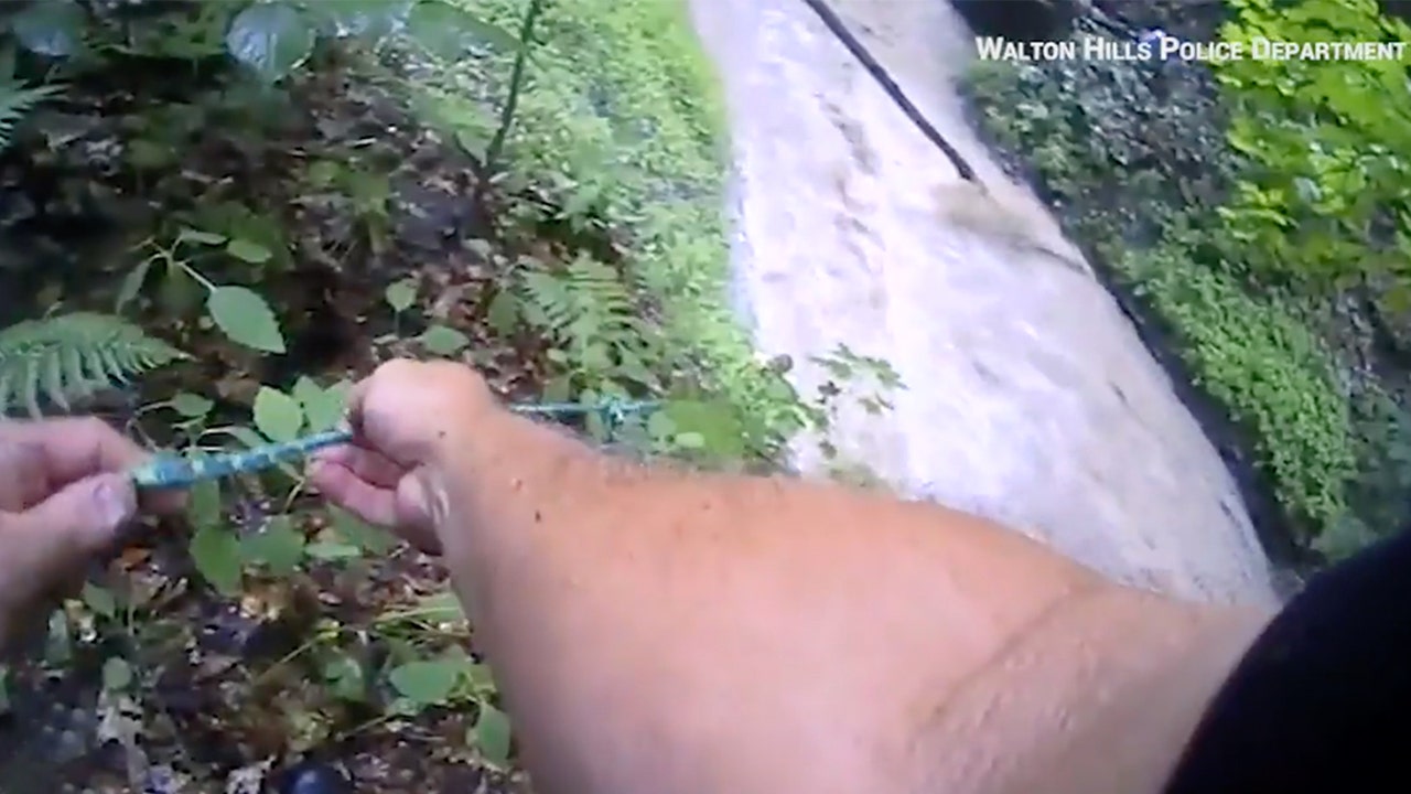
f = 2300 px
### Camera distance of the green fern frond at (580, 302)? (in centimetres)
Approximately 368.6 centimetres

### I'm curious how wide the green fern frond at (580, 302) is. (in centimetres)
Approximately 14.2 centimetres

